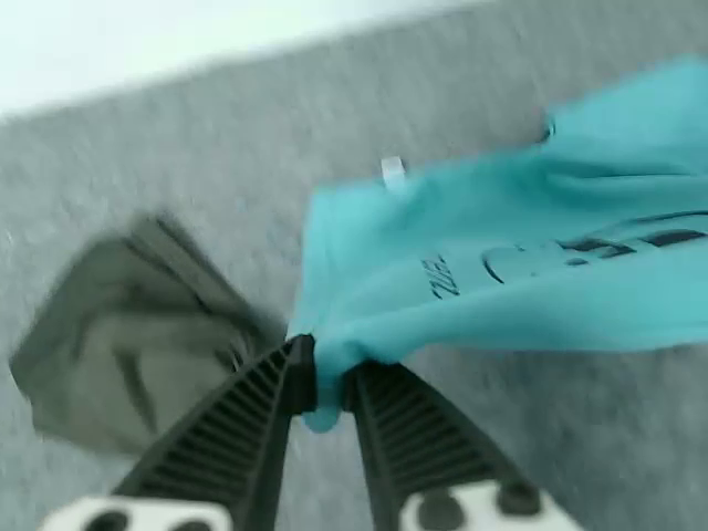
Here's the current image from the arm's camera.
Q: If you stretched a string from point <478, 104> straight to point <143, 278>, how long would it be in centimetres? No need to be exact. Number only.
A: 27
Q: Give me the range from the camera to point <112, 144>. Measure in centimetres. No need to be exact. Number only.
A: 40
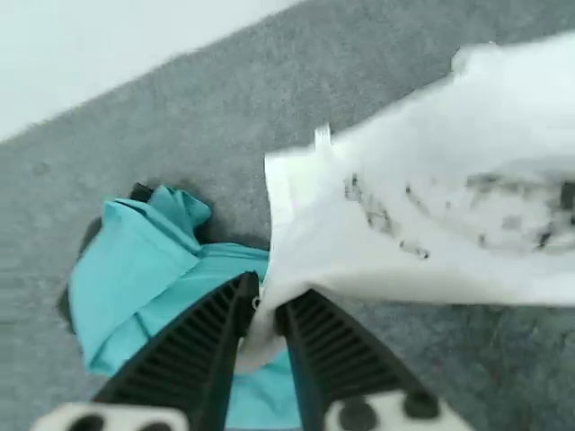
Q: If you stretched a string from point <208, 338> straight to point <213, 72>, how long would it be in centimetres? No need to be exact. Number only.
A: 36
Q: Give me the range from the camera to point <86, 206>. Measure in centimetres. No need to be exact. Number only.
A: 41
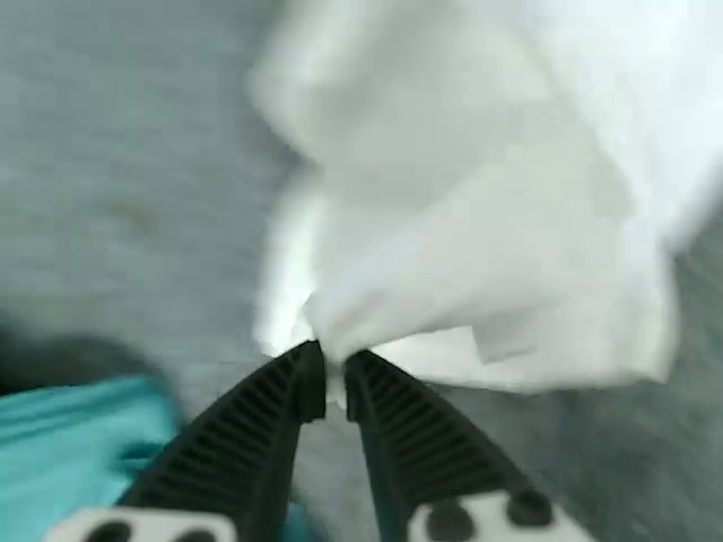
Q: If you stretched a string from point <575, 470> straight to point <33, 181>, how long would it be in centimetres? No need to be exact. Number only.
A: 24
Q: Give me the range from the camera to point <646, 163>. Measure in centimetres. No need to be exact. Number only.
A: 17
